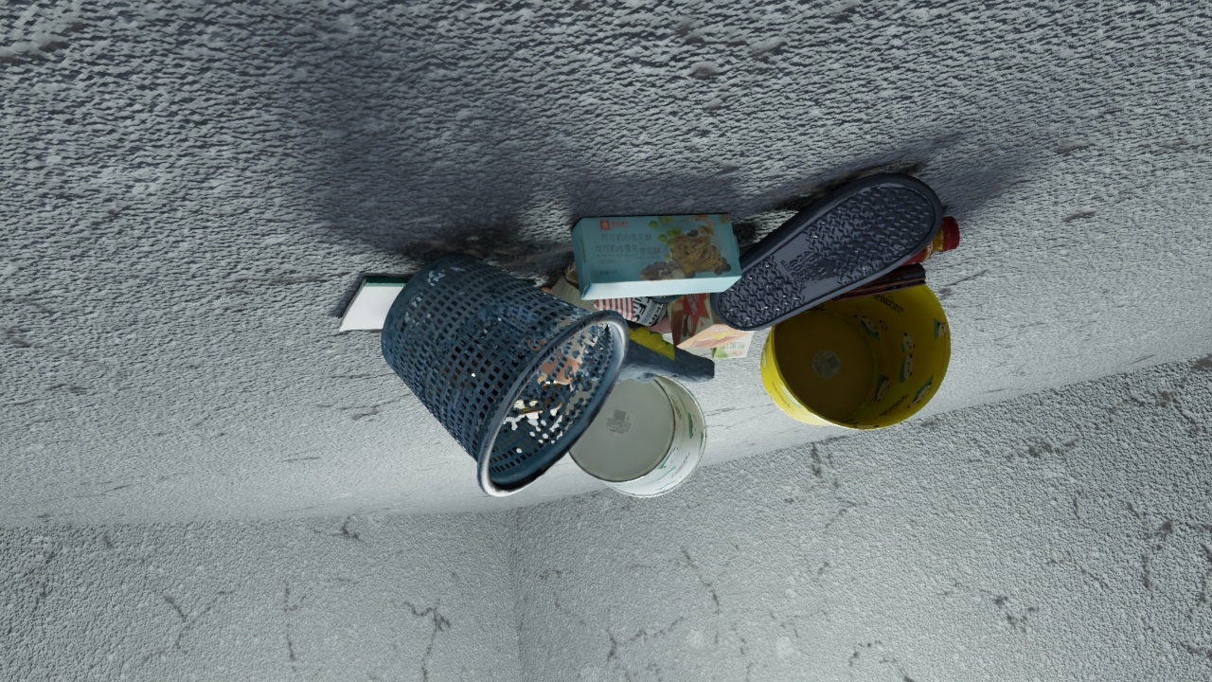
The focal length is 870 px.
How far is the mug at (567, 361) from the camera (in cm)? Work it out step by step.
Edges: (568, 268), (570, 382)
Actual size ≈ 13.8 cm
Apparent size = sqrt((570 - 568)^2 + (382 - 268)^2) = 114 px
Distance from the camera = focal length * actual size / apparent size = 870 * 13.8 / 114 = 105.3 cm
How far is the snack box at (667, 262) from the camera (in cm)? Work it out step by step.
Edges: (573, 259), (739, 251)
Actual size ≈ 17.6 cm
Apparent size = sqrt((739 - 573)^2 + (259 - 251)^2) = 166 px
Distance from the camera = focal length * actual size / apparent size = 870 * 17.6 / 166 = 92.2 cm
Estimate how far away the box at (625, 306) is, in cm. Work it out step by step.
Edges: (561, 280), (669, 317)
Actual size ≈ 13.5 cm
Apparent size = sqrt((669 - 561)^2 + (317 - 280)^2) = 114 px
Distance from the camera = focal length * actual size / apparent size = 870 * 13.5 / 114 = 103.0 cm
